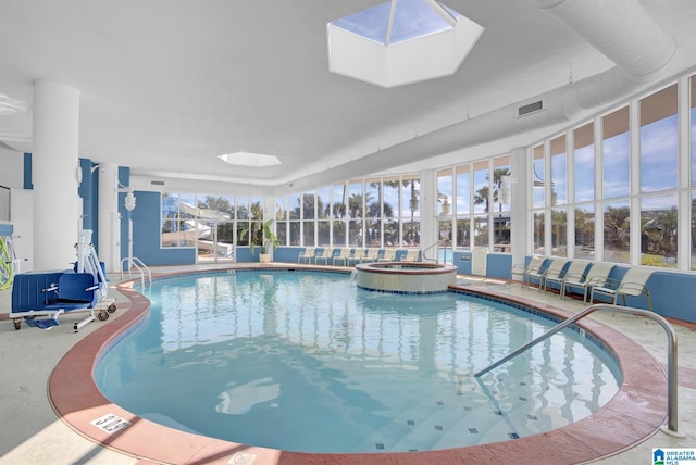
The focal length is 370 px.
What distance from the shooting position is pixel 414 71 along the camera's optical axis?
5934 millimetres

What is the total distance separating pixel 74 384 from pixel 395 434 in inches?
106

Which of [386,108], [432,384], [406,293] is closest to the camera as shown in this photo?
[432,384]

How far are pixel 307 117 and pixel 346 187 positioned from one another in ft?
28.6

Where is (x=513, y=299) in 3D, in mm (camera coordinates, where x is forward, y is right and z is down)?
(7652, 3468, 1399)

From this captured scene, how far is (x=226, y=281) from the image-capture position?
11.8 metres

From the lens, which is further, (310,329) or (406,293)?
(406,293)

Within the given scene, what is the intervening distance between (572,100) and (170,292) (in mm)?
9522

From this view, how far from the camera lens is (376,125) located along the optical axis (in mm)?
8391

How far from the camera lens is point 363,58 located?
19.5 ft

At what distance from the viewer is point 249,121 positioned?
8125mm

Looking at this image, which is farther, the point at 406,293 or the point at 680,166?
the point at 406,293

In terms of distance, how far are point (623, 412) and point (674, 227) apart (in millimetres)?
5160

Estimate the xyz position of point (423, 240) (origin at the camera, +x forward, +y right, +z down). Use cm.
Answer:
(1414, 292, 32)

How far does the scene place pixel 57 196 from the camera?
601 centimetres

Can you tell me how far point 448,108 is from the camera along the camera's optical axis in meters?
7.26

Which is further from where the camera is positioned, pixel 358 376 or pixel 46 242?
pixel 46 242

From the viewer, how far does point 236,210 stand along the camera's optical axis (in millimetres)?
17516

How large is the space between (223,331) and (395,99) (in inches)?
198

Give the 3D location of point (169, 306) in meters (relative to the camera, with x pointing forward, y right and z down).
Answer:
(7.56, -3.70, 1.54)

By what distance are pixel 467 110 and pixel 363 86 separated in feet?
7.98

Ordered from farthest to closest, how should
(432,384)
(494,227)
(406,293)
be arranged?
(494,227) → (406,293) → (432,384)

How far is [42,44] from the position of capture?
15.9ft
